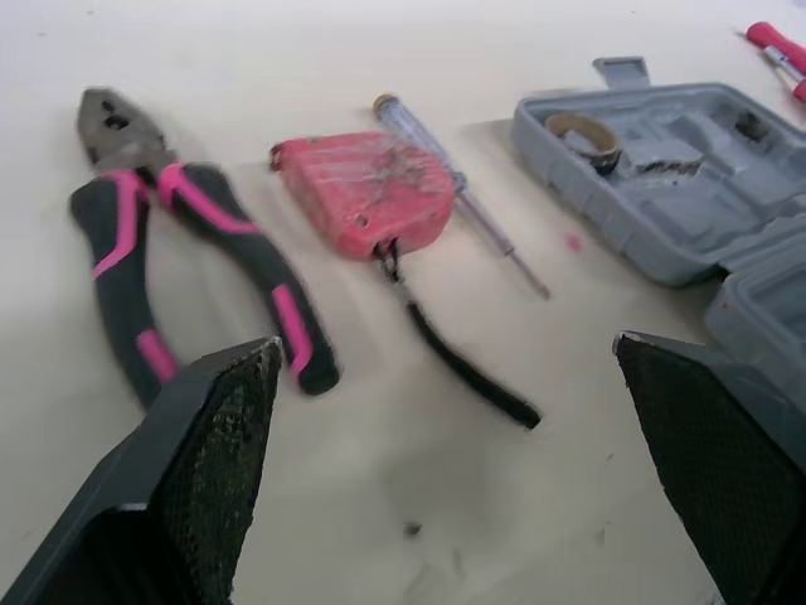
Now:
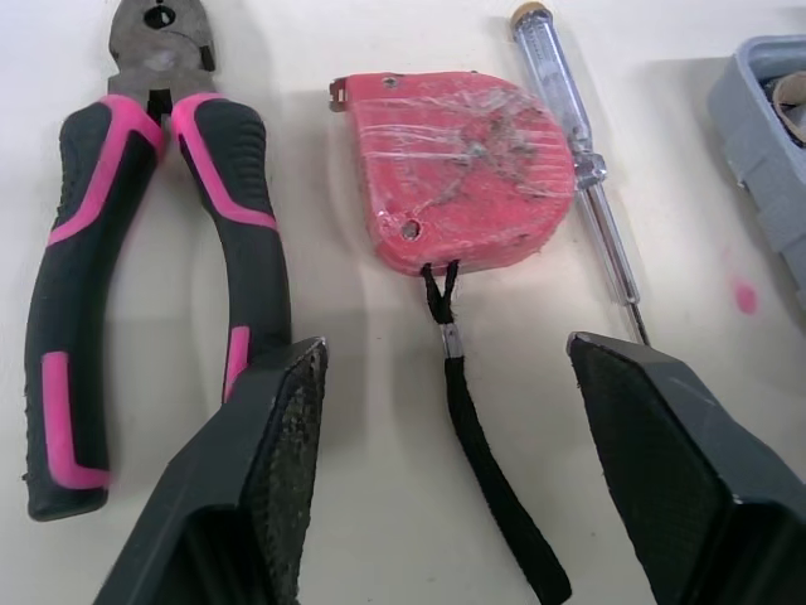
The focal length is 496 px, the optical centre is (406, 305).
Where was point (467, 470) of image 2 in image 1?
[447, 368]
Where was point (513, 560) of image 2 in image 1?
[497, 412]
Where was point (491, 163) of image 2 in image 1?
[398, 178]
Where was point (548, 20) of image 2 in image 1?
[399, 102]
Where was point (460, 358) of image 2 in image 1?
[415, 303]
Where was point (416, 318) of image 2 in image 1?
[378, 286]
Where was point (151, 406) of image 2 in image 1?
hidden
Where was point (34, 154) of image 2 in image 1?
[33, 228]
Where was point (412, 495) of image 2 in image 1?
[417, 392]
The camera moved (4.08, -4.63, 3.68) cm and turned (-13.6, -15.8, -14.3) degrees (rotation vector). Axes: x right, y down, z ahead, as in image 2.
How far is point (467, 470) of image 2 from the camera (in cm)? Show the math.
In image 1: (447, 368)
Lens distortion: small
Without the rotation = (447, 368) rotated by (13.6, 15.8, 14.3) degrees = (587, 277)
Disparity in y = 277 − 470 = -193 px
Pixels from centre = 277 − 305 = -28 px
Depth = (focal length × move down − pixels from centre × move ahead) ÷ disparity = (496 × (-4.63) − (-28) × 3.68) ÷ (-193) = (-2296.48 − (-103.04)) ÷ (-193) = -2193.44 ÷ (-193) = 11.4 cm
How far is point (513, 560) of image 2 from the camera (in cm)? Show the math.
In image 1: (497, 412)
Lens distortion: small
Without the rotation = (497, 412) rotated by (13.6, 15.8, 14.3) degrees = (627, 335)
Disparity in y = 335 − 560 = -225 px
Pixels from centre = 335 − 305 = 30 px
Depth = (focal length × move down − pixels from centre × move ahead) ÷ disparity = (496 × (-4.63) − 30 × 3.68) ÷ (-225) = (-2296.48 − 110.4) ÷ (-225) = -2406.88 ÷ (-225) = 10.7 cm
